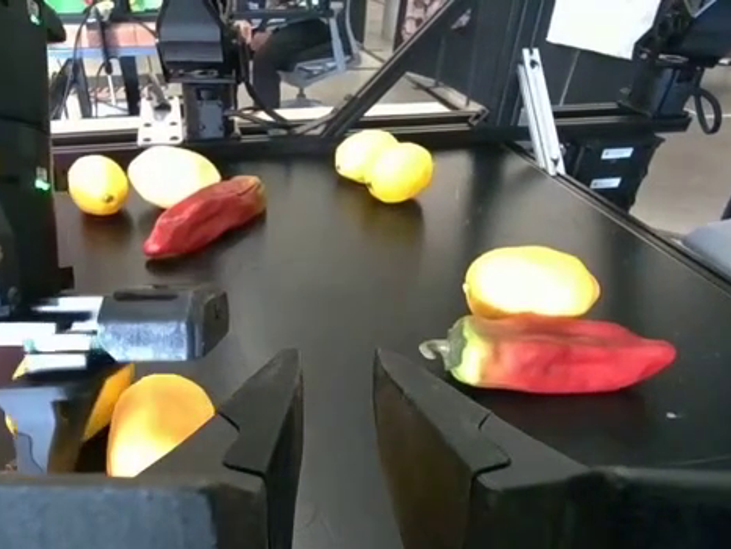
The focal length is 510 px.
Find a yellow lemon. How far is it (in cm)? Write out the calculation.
Location: (358, 151)
Opposite edges: (342, 176), (377, 130)
Size in the image = sqrt((377 - 342)^2 + (176 - 130)^2) = 58 px
True size ≈ 5.6 cm
Depth = focal length * true size / size in the image = 510 * 5.6 / 58 = 49.2 cm
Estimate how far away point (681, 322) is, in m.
0.345
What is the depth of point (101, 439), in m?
0.258
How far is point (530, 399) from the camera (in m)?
0.286
